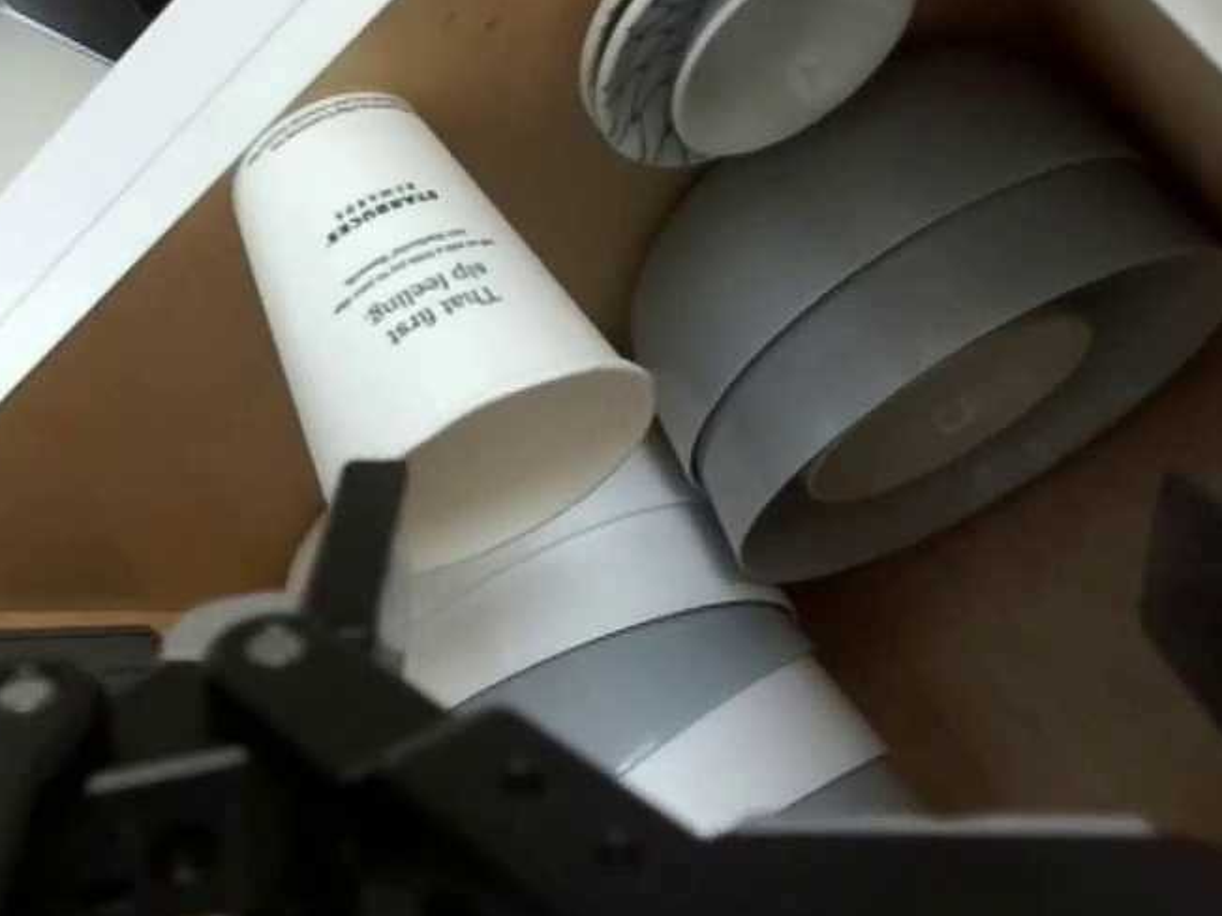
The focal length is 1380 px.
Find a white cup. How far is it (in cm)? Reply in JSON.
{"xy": [457, 370], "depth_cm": 27.4}
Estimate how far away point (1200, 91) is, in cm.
24.6
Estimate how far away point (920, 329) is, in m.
0.365
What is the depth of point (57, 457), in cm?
39.0
